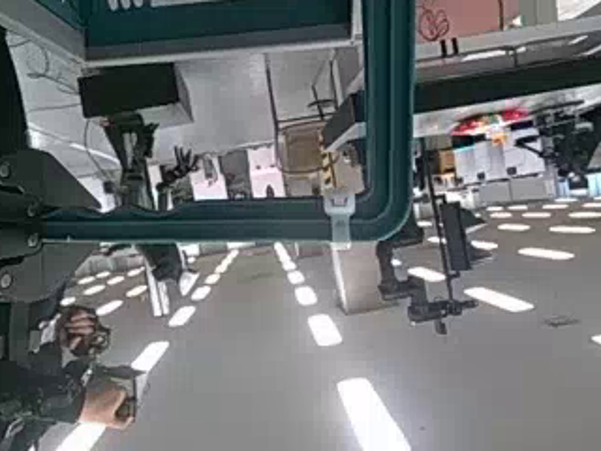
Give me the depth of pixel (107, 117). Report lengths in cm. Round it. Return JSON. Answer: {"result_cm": 232}
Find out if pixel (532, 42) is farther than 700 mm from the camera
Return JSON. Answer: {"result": true}
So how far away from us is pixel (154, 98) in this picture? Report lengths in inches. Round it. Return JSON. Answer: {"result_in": 90}
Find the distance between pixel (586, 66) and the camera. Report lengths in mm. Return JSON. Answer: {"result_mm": 1409}
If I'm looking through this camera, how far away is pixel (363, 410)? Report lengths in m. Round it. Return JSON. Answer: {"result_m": 3.24}
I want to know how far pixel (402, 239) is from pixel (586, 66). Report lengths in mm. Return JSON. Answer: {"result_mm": 839}
